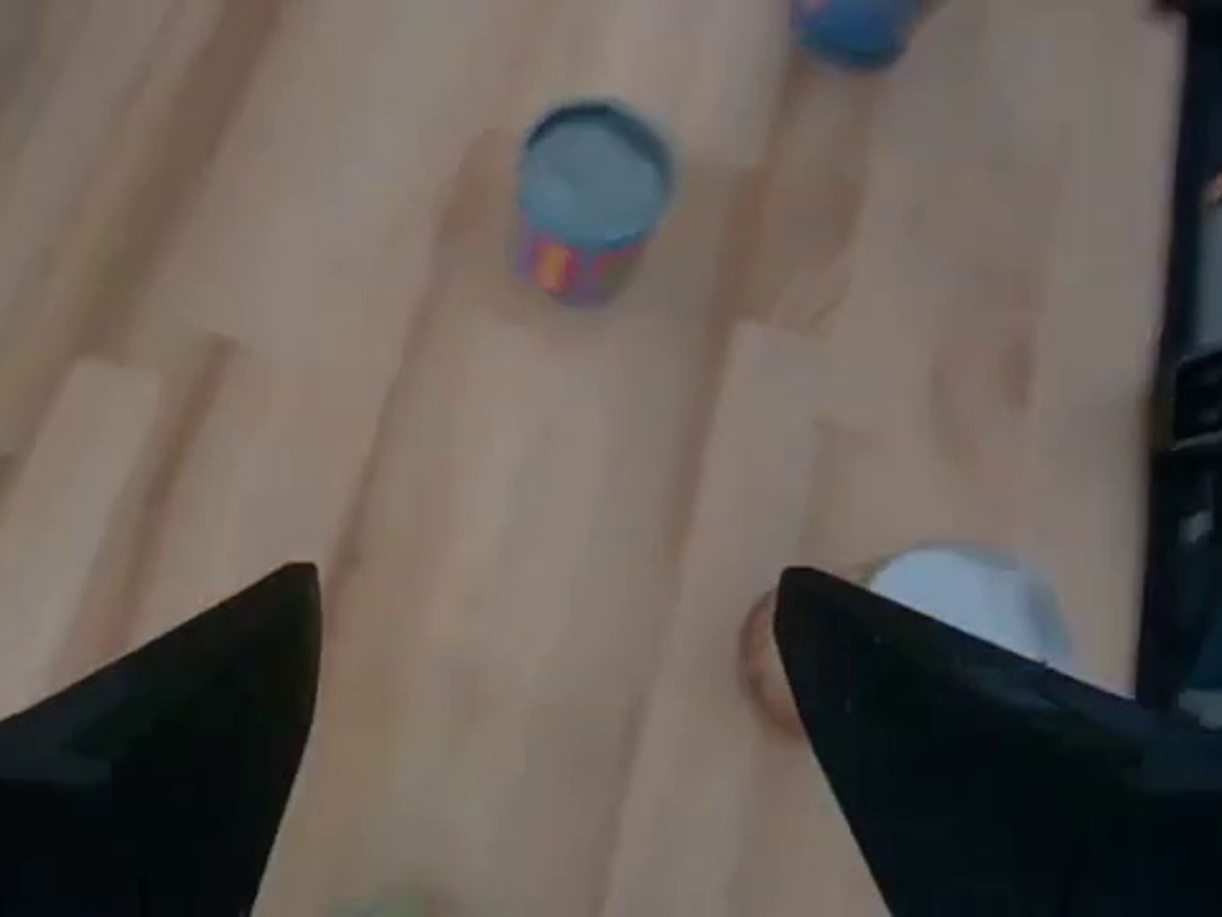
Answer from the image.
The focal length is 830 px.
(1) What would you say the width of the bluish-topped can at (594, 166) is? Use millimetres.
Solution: About 59 millimeters.
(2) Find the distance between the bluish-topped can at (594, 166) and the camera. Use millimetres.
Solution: About 334 millimeters.
